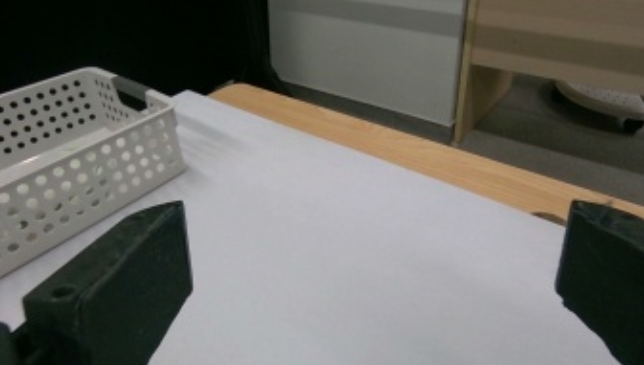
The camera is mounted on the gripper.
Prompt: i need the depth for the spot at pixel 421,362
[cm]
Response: Around 27.1 centimetres.

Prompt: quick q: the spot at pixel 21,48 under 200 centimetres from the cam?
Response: Yes.

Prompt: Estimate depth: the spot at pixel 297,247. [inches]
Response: Around 14.5 inches.

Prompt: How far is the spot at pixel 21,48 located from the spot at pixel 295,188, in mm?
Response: Around 958 millimetres.

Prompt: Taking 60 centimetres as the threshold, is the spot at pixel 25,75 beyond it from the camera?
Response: Yes.

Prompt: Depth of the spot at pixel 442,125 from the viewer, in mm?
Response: Around 1573 millimetres.

